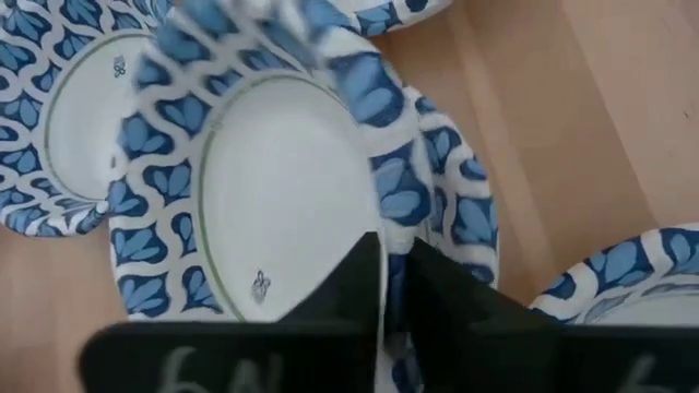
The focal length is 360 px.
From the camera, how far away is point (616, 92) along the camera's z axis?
175mm

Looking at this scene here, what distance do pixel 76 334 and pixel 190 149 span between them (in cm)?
18.7

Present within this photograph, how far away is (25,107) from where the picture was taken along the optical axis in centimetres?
26.3

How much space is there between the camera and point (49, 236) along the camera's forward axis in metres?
0.21

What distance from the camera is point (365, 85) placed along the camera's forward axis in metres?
0.09

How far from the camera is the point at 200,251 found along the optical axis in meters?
0.16

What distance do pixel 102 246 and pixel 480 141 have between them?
258mm

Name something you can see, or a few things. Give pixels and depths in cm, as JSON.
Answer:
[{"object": "tilted bowl", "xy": [272, 185], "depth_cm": 15.4}]

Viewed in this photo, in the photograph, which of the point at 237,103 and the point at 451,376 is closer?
the point at 451,376

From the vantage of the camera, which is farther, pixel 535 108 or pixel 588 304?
pixel 535 108

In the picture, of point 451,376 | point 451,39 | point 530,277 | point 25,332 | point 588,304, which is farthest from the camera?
point 25,332

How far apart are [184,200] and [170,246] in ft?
0.07

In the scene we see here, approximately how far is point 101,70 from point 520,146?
0.982 feet

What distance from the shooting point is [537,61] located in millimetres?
186

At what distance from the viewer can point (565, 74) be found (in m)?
0.18

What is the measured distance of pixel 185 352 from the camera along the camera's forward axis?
0.04 metres

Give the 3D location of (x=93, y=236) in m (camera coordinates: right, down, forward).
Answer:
(-0.182, 0.027, 0.249)

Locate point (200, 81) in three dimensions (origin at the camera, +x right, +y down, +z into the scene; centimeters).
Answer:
(-6.1, -4.7, 14.3)
